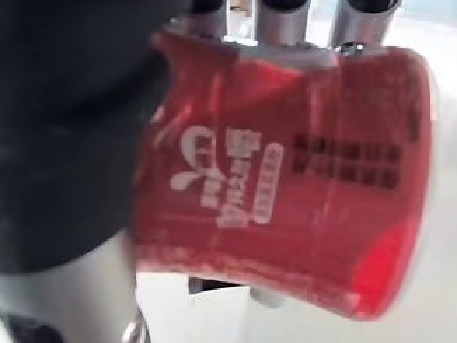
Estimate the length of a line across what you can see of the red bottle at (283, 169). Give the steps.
Real span ≈ 5.3 cm
Endpoints: (265, 286), (303, 50)
Span in the image = √((303 − 265)² + (286 − 50)²) = 239 px
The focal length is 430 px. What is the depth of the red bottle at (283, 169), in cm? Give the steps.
Depth = focal length × real span / span in the image = 430 × 5.3 / 239 = 9.5 cm
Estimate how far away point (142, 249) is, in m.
0.09
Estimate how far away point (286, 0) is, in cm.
13.1
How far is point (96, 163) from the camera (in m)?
0.06
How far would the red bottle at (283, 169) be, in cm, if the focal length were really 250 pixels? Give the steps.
Depth = focal length × real span / span in the image = 250 × 5.3 / 239 = 5.5 cm
